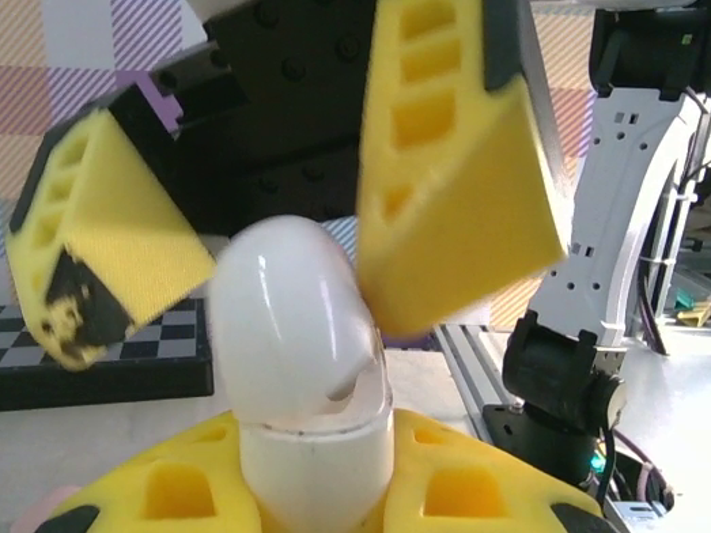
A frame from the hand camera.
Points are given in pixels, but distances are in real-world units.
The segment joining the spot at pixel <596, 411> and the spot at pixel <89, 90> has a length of sixty-seven centimetres.
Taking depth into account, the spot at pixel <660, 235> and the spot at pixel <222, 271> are seventy-nine centimetres apart.
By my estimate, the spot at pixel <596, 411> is forty-two centimetres from the camera.
